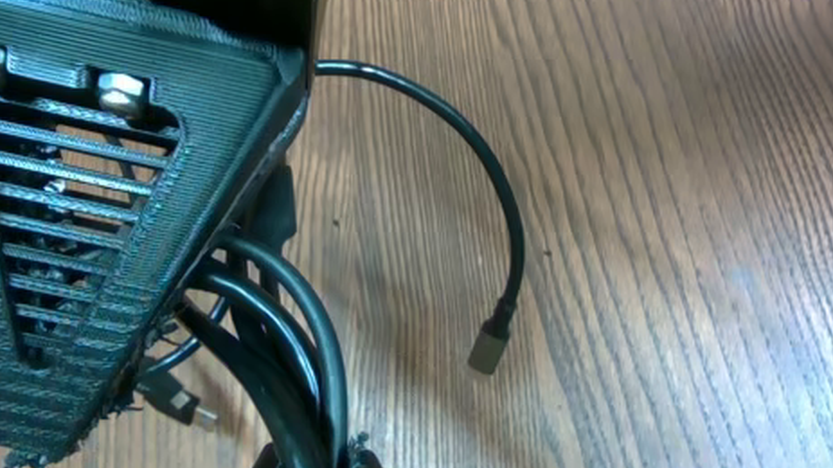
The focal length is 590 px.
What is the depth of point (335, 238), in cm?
34.5
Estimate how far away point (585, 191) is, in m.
0.305
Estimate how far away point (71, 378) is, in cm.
9.6
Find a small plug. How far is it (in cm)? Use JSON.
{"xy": [486, 351], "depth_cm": 29.1}
